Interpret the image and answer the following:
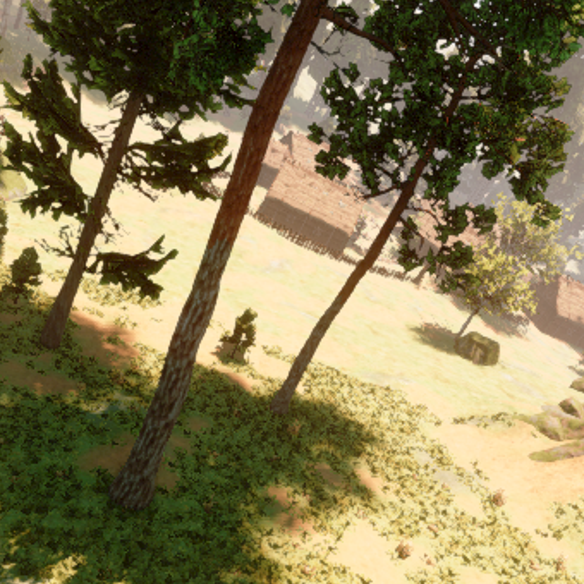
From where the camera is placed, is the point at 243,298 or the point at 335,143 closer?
the point at 335,143

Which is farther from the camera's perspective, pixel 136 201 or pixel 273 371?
pixel 136 201

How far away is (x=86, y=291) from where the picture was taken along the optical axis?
36.0 metres

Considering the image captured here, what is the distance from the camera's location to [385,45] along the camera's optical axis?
63.4 ft

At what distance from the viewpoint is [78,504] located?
19.3 metres

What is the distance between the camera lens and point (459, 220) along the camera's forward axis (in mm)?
26628

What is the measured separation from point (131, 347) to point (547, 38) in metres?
26.4

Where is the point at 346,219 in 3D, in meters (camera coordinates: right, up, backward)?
(7.11, 9.94, -73.69)

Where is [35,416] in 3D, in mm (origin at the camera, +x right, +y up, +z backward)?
(-10829, -5186, -23010)

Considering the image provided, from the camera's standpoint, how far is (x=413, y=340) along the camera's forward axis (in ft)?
170

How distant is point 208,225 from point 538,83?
131ft

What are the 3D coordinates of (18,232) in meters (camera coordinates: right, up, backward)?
(-20.38, 4.45, -39.92)

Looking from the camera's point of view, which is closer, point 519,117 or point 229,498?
point 519,117

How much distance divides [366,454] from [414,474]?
2600mm

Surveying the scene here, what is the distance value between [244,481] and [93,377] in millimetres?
9809

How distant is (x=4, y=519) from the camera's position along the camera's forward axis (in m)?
17.7

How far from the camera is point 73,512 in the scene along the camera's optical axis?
61.4 ft

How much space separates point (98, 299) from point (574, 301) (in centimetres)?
7000

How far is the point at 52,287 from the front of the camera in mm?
34811

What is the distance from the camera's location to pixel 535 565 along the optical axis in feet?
78.7

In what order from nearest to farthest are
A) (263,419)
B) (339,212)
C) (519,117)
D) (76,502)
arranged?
(76,502) → (519,117) → (263,419) → (339,212)

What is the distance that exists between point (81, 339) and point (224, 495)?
44.1 ft

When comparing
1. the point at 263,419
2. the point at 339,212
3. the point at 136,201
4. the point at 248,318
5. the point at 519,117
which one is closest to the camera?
the point at 519,117
